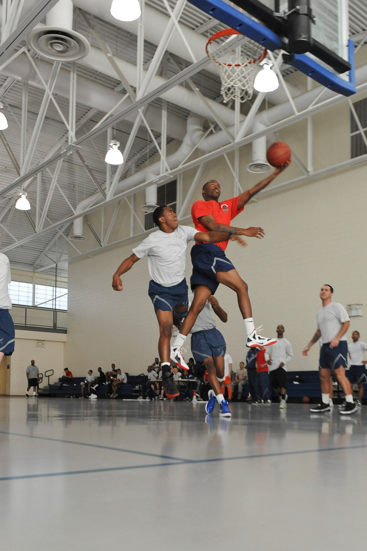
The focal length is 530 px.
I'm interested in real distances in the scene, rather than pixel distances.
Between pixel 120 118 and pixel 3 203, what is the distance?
45.4 feet

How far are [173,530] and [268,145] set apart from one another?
1625cm

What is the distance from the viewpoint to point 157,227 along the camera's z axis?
20625 mm

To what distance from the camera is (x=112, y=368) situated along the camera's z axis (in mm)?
21219

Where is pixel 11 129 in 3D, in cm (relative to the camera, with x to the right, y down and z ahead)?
(-641, -546, 1970)

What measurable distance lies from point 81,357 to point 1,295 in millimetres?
19786

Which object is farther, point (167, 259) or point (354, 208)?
point (354, 208)

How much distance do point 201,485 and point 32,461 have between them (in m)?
0.77

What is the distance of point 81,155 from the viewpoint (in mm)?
18656

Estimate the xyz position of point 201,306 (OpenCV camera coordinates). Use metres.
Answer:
(0.19, 0.33, 5.52)

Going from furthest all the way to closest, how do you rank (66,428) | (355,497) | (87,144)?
1. (87,144)
2. (66,428)
3. (355,497)

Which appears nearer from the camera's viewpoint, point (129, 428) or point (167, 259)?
point (129, 428)

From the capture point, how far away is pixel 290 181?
53.4 ft

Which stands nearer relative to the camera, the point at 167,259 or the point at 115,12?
the point at 167,259

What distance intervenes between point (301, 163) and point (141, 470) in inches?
598

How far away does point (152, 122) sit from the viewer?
58.7ft

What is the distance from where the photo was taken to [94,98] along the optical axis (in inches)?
635

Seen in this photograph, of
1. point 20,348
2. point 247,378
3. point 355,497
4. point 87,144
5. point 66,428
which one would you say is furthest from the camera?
point 20,348

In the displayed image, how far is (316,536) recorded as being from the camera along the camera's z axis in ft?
3.62

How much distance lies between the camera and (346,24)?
4523mm

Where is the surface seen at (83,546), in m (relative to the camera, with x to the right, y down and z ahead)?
(-0.19, 0.52, 1.02)

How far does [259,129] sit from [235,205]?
8302 millimetres

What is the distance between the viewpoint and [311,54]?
13.8 feet
